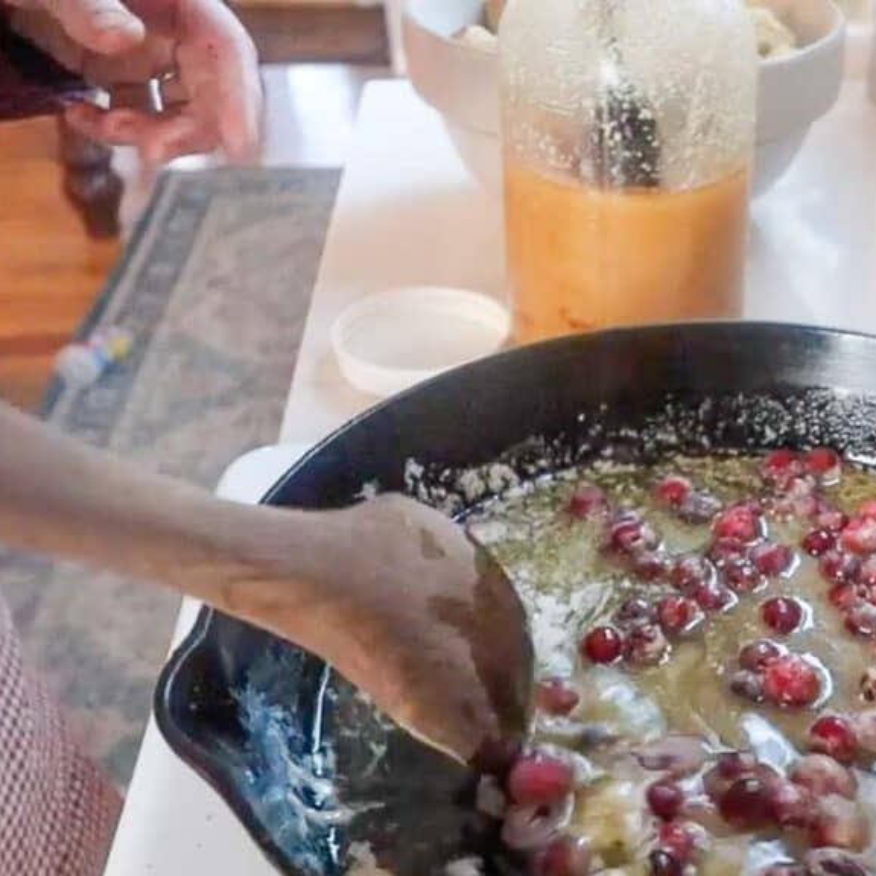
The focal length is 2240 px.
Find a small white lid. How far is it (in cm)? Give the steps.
Position in the image: (415, 335)
Edges: (333, 353), (510, 314)
Span in pixels = √((510 - 333)² + (353 - 314)²) = 181 px
Physical span ≈ 7.0 cm
Depth = focal length × physical span / span in pixels = 2240 × 7.0 / 181 = 86.6 cm
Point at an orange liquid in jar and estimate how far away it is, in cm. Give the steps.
Position in the image: (621, 251)
Edges: (508, 260), (742, 245)
Span in pixels = √((742 - 508)² + (260 - 245)²) = 234 px
Physical span ≈ 8.7 cm
Depth = focal length × physical span / span in pixels = 2240 × 8.7 / 234 = 83.3 cm
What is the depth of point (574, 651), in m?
0.73
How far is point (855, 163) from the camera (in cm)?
104.2
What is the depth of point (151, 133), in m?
0.88
